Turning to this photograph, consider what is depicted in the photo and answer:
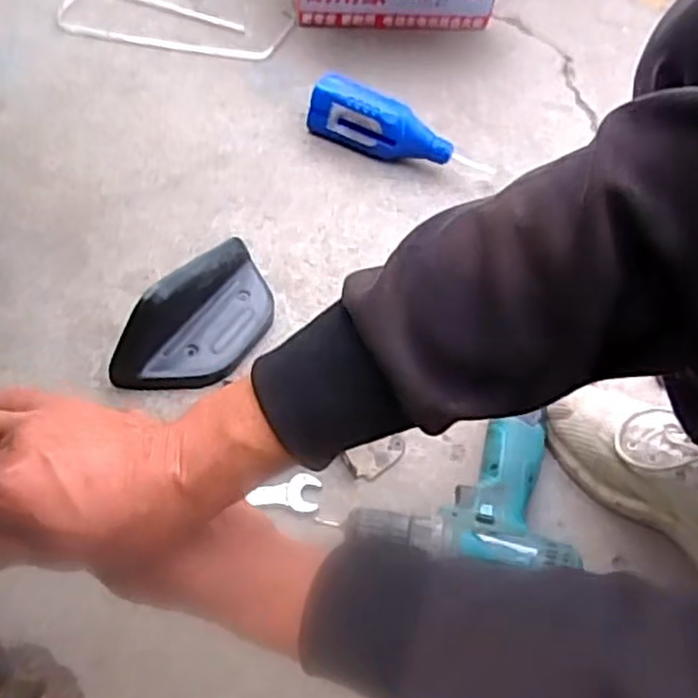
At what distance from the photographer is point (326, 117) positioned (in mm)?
888

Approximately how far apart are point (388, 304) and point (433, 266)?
0.082 feet

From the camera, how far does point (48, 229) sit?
30.56 inches

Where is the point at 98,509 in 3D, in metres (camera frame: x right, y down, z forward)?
(-0.114, 0.072, 0.326)

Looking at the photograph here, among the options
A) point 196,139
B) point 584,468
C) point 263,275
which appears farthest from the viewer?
point 196,139

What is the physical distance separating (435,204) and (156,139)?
1.191ft

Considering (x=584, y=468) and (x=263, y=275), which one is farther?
(x=263, y=275)

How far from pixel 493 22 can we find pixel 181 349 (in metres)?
0.788

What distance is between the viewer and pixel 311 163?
2.939 ft

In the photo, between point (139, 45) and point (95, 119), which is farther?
point (139, 45)

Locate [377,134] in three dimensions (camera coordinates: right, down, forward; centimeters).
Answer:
(3.4, -26.8, 88.9)

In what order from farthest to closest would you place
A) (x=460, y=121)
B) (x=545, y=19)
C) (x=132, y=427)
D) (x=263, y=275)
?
(x=545, y=19) → (x=460, y=121) → (x=263, y=275) → (x=132, y=427)

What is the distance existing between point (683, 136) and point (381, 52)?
91.8 cm

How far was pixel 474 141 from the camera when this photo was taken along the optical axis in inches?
38.46

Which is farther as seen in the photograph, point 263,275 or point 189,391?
point 263,275

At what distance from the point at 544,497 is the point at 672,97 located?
1.444 ft

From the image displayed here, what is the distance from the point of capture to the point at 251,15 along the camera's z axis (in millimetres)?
1076

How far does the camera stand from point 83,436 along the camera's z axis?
0.343 m

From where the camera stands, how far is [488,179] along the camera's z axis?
36.21 inches

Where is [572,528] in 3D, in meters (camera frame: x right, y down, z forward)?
(0.188, 0.151, 0.649)

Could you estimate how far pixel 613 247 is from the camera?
29.1 centimetres

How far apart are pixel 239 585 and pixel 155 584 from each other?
0.133 ft

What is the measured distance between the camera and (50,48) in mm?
961
